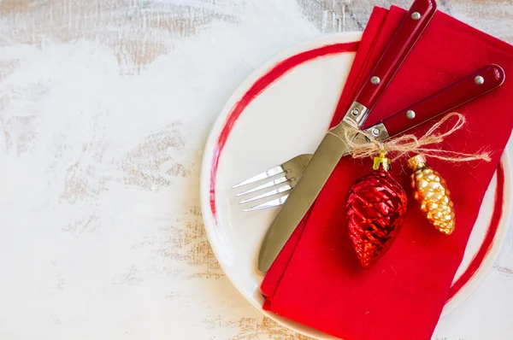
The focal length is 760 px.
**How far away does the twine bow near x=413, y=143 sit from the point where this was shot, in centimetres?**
52.3 centimetres

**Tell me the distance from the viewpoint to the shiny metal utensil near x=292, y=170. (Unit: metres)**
0.547 metres

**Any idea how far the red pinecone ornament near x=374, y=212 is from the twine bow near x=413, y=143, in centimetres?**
5.8 centimetres

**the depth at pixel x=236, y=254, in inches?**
21.6 inches

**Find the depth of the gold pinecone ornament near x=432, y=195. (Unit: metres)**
0.513 metres

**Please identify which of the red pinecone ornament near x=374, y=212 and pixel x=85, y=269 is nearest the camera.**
The red pinecone ornament near x=374, y=212

